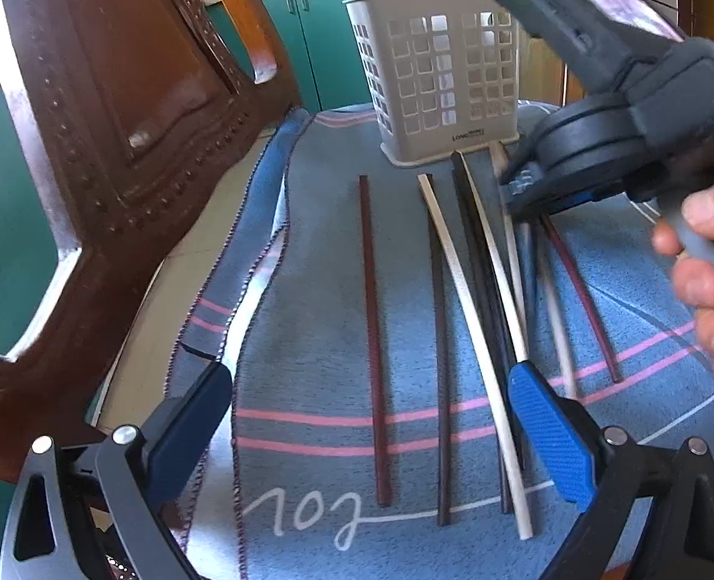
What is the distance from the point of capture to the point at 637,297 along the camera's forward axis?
14.3 cm

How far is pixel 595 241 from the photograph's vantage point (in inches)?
7.03

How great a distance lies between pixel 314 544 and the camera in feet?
0.341

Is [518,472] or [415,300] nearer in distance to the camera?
[518,472]

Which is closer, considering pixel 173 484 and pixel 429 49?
pixel 173 484

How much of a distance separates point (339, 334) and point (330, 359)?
0.015 meters

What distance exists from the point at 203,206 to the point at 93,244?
8.0cm

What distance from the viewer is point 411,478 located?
12.1 cm

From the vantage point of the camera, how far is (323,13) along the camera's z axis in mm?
1093

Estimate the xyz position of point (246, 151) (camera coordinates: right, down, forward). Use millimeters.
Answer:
(-84, -102, 230)

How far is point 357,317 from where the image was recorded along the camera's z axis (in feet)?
0.592

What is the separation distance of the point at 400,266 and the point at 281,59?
26.8 cm

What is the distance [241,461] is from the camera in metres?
0.129

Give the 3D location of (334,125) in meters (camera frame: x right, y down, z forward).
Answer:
(-0.026, -0.181, 0.344)

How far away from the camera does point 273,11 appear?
1.074 m

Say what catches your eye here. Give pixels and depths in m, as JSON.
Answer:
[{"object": "pale perforated basket", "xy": [433, 79], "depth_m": 0.228}, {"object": "blue cloth", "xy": [317, 267], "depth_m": 0.210}, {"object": "round table", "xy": [309, 328], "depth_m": 0.178}]

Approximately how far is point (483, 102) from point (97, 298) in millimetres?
309
